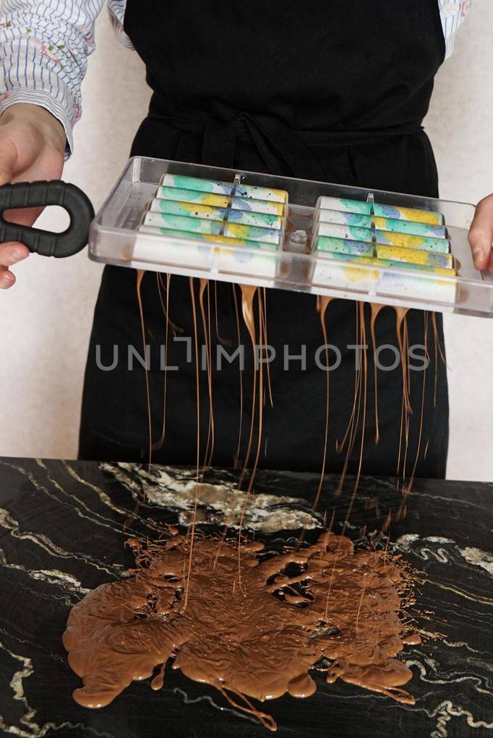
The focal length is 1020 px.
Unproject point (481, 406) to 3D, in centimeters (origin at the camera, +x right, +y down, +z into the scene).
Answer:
(50, 8, 216)

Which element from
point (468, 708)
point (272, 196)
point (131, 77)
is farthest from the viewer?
point (131, 77)

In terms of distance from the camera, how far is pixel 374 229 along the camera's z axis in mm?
1067

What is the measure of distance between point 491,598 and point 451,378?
1.12 meters

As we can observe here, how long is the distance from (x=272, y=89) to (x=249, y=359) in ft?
1.14

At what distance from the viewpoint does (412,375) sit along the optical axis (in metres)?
1.37

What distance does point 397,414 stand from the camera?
1.36 meters

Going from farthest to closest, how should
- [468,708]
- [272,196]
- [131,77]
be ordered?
[131,77] → [272,196] → [468,708]

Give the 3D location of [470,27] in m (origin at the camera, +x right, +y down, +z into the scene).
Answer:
(0.42, -0.63, 1.88)

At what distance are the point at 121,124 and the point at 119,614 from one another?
1.21 metres

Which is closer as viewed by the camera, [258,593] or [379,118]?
[258,593]

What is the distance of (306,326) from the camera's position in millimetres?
1339

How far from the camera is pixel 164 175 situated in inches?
45.2

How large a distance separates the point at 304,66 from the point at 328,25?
2.2 inches

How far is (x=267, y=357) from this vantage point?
134cm

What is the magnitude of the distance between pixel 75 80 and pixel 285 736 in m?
0.84

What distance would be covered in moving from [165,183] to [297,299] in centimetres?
31

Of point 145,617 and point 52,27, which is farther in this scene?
point 52,27

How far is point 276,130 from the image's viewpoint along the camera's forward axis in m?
1.28

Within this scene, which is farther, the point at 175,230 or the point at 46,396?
the point at 46,396

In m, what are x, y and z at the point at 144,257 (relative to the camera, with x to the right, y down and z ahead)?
(-0.10, -0.10, 0.95)

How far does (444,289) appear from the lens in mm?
959

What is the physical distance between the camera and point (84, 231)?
3.03ft
